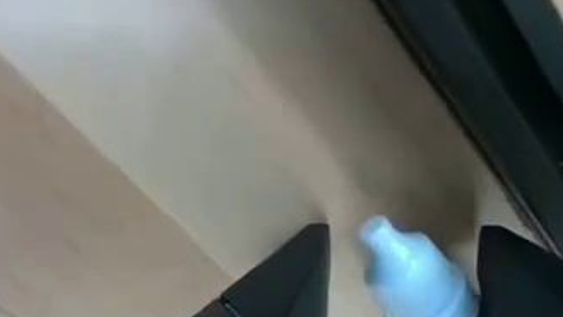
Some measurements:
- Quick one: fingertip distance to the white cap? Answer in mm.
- 9 millimetres
